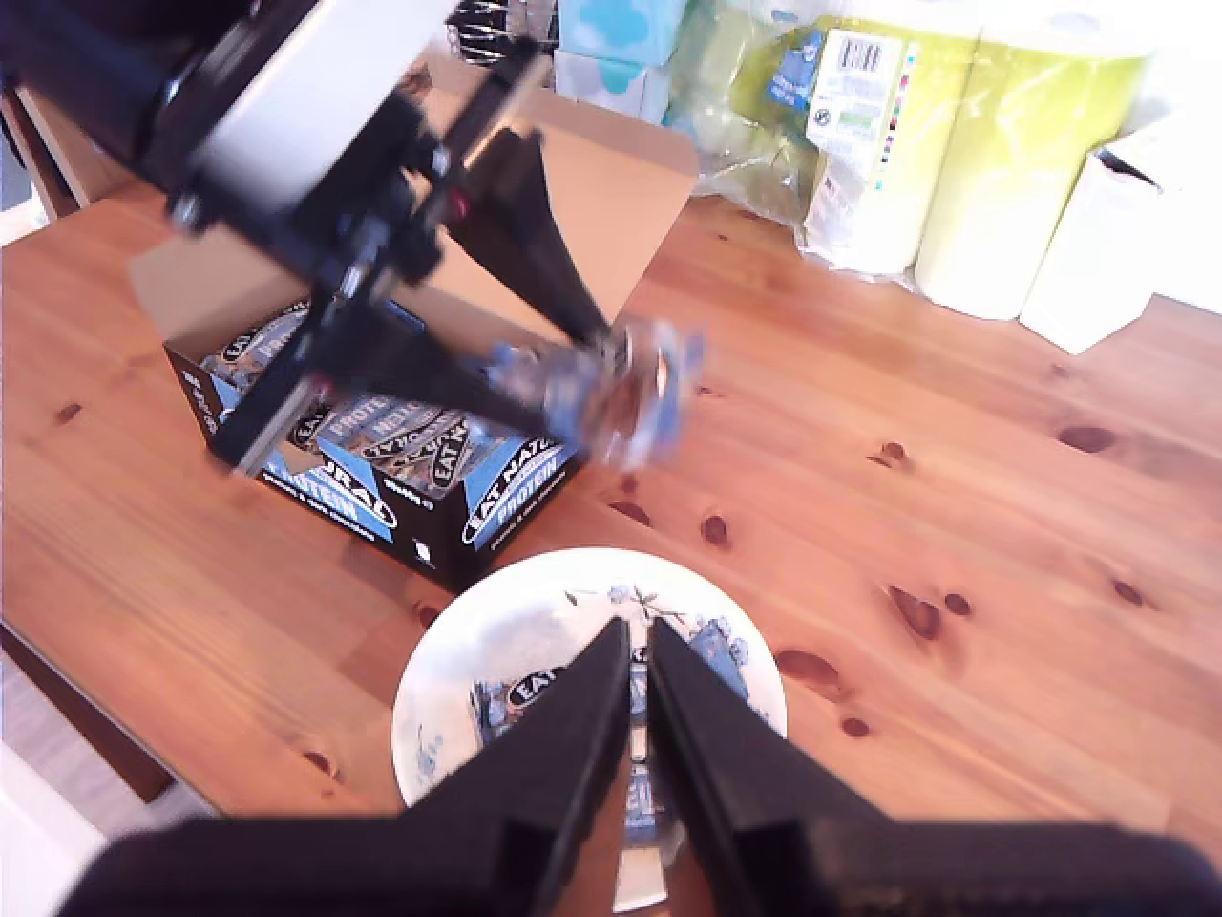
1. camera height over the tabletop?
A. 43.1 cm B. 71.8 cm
A. 43.1 cm
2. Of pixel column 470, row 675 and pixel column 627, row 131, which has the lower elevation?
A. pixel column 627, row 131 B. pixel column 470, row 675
B. pixel column 470, row 675
